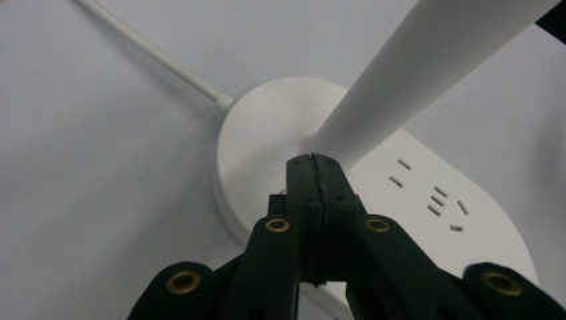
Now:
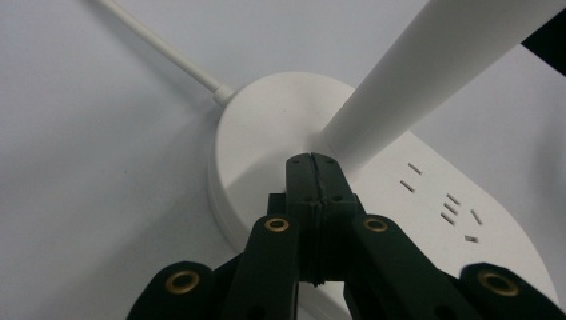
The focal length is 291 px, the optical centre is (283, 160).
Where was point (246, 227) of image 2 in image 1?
[247, 227]
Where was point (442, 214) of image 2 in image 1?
[429, 206]
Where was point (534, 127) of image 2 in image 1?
[534, 111]
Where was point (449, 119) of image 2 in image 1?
[445, 109]
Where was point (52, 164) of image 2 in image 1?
[74, 175]
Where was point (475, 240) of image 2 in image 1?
[461, 229]
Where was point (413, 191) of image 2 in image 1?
[401, 186]
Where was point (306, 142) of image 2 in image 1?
[300, 144]
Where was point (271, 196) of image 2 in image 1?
[271, 197]
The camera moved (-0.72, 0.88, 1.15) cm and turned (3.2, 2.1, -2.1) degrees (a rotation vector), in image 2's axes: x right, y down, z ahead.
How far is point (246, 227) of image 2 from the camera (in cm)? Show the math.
Same point in image 1: (247, 227)
Lens distortion: small
Without the rotation = (247, 227) rotated by (-3.2, -2.1, 2.1) degrees = (233, 243)
Shift in y = 243 - 227 = 16 px
Pixels from centre = 243 - 160 = 83 px
Depth = (focal length * move down - pixels from centre * move ahead) / shift = (291 * 0.88 - 83 * 1.15) / 16 = (256.08 - 95.45) / 16 = 160.63 / 16 = 10.0 cm
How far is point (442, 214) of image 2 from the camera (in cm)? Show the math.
Same point in image 1: (429, 206)
Lens distortion: small
Without the rotation = (429, 206) rotated by (-3.2, -2.1, 2.1) degrees = (415, 227)
Shift in x = 415 - 442 = -27 px
Pixels from centre = 415 - 283 = 132 px
Depth = (focal length * move right - pixels from centre * move ahead) / shift = (291 * (-0.72) - 132 * 1.15) / (-27) = (-209.52 - 151.8) / (-27) = -361.32 / (-27) = 13.4 cm
